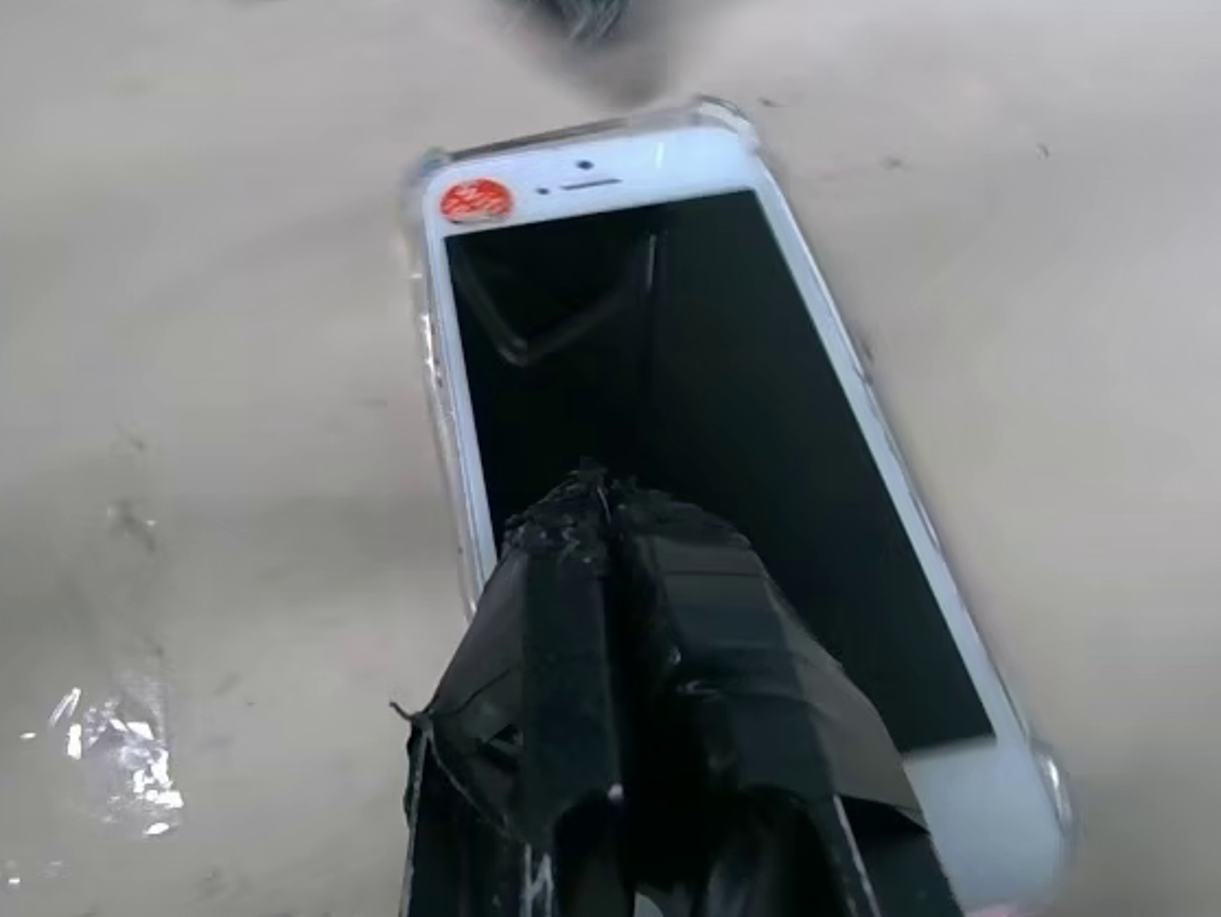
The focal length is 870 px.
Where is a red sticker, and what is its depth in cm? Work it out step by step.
Position in the image: (475, 200)
Opposite edges: (443, 201), (510, 201)
Size in pixels = 510 - 443 = 67 px
Real size ~ 1.2 cm
Distance from the camera = focal length * real size / size in pixels = 870 * 1.2 / 67 = 15.6 cm
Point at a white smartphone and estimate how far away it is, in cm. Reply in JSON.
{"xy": [554, 244], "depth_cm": 14.5}
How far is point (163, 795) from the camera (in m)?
0.112
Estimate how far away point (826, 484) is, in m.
0.125
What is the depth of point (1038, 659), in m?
0.114
